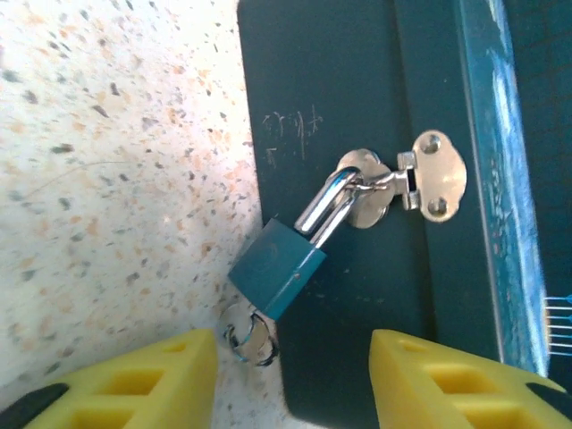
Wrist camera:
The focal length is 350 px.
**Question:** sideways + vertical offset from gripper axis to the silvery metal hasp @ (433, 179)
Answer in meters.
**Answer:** right: 0.037, then up: 0.041

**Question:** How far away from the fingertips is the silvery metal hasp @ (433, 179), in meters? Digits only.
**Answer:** 0.058

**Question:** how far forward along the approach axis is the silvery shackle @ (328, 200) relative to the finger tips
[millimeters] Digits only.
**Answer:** 25

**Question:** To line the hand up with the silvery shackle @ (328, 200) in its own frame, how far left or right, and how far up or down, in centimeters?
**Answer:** right: 1.0, then up: 3.2

